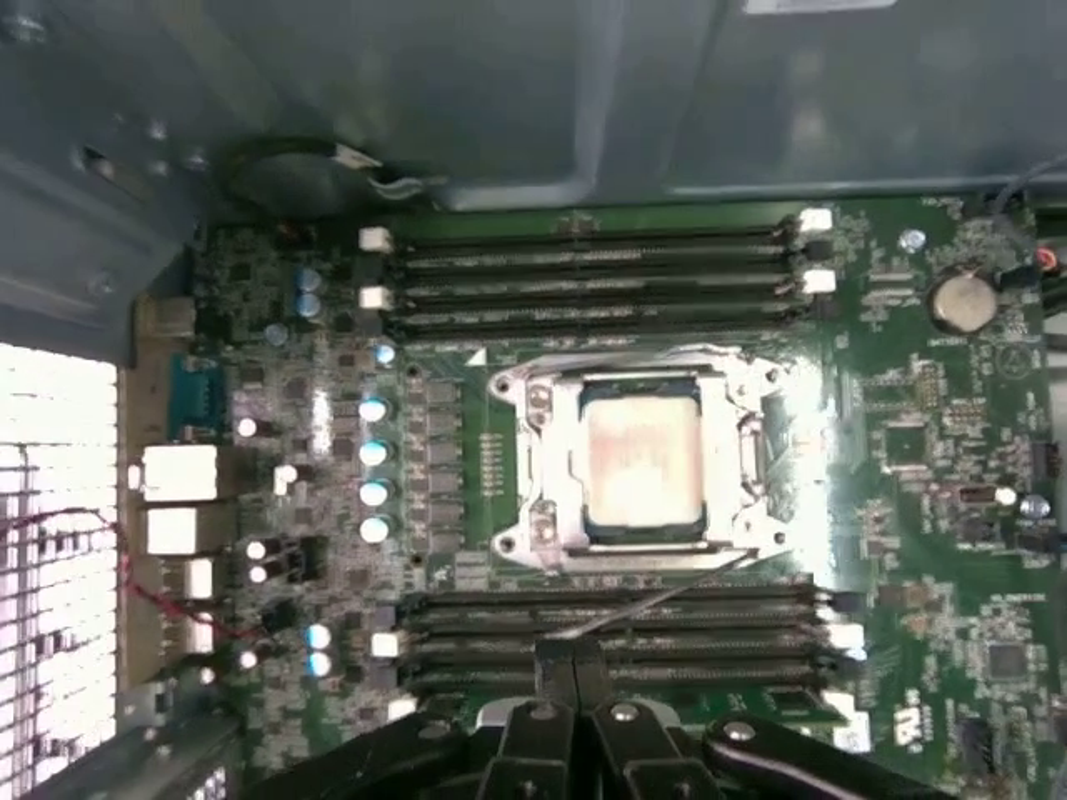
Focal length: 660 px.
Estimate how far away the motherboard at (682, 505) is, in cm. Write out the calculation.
Actual size ≈ 28.3 cm
Endpoints: (239, 517), (1054, 495)
Size in pixels = √((1054 - 239)² + (517 - 495)²) = 815 px
Distance from the camera = focal length × actual size / size in pixels = 660 × 28.3 / 815 = 22.9 cm
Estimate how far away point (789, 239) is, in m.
0.224
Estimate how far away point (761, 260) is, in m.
0.230
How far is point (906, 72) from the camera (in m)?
0.158
